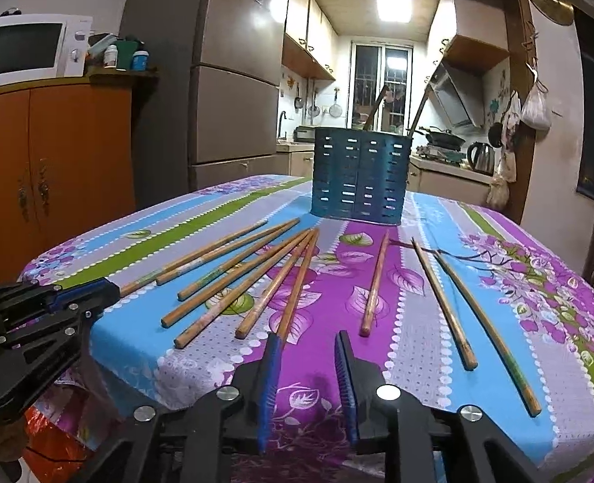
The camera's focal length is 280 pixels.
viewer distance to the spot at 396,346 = 0.162 m
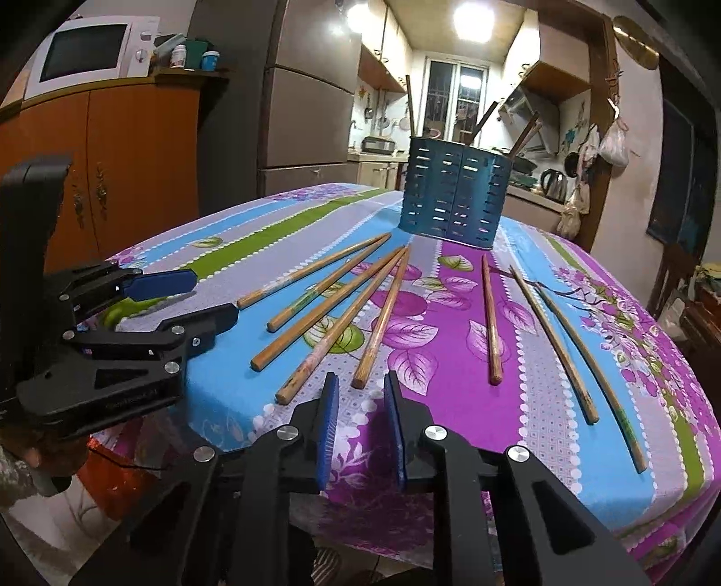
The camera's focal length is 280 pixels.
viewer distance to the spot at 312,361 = 0.144 m
